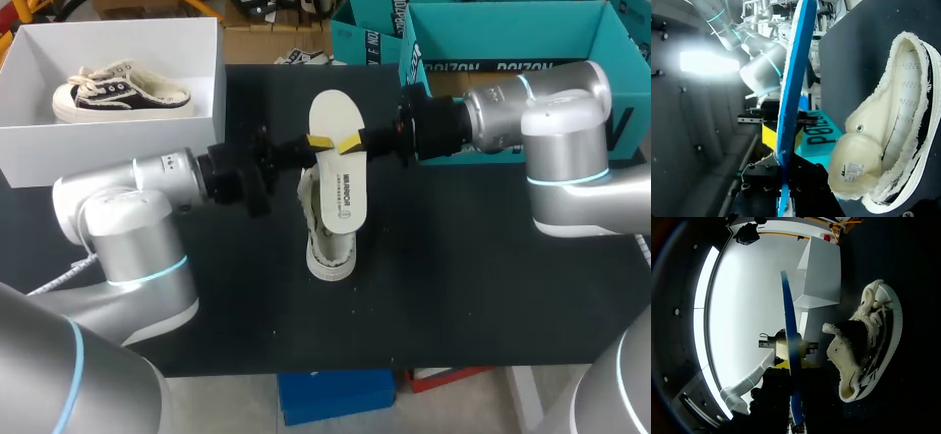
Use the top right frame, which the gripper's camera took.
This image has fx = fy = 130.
Give me the depth of the insole at column 795, row 70. Use feet. Digits only.
0.2
Let me know how far beyond the spot at column 839, row 150 the spot at column 714, row 179 sits along the viewing direction. Use feet. Digits only.
6.7
From where this photo was taken, how far away is the spot at column 826, row 67? Use feet. Digits only.
1.7
Estimate how far from the lens the spot at column 784, row 6 is. Use feet. Digits only.
8.4
Depth reading at the spot at column 731, row 53? Use feet. Digits only.
11.4
